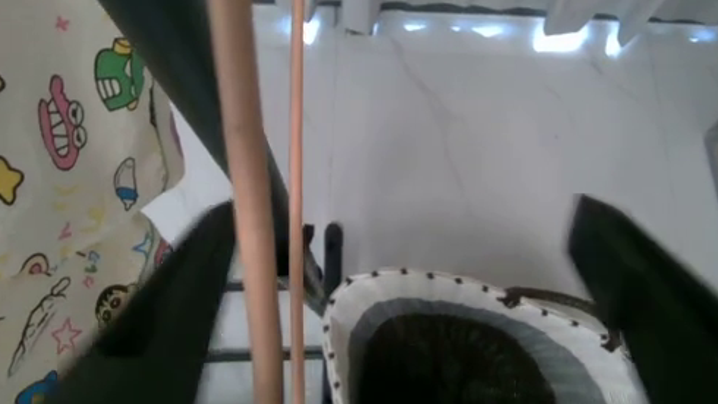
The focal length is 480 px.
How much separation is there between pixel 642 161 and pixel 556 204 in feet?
0.815

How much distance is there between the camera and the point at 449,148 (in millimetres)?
1103

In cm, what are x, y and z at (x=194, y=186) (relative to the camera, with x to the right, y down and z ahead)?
(-36.6, -3.4, 105.8)

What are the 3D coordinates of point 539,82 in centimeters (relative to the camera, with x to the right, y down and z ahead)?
(44.3, -29.3, 115.8)

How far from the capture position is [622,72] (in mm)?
1173

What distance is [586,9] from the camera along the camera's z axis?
3.677 feet

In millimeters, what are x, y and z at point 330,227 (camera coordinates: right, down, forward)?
(-61, 55, 1009)

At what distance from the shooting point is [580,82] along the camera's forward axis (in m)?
1.162

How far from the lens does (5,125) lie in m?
0.246

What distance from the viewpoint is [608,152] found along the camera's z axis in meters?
1.115

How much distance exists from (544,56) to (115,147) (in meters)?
1.107

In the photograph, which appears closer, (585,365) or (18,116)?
(18,116)

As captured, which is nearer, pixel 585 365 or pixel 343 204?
pixel 585 365

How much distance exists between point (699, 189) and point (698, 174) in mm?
37

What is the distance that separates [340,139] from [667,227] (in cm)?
78.6

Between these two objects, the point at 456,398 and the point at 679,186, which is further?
the point at 679,186

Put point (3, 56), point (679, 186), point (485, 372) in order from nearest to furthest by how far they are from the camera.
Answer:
point (3, 56) → point (485, 372) → point (679, 186)

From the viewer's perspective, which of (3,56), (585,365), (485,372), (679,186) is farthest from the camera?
(679,186)

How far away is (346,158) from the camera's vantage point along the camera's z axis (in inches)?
42.75

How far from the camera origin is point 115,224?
34.5cm

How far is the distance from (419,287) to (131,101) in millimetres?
443

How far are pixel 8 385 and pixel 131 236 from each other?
5.38 inches

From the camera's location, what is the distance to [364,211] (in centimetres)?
105.3
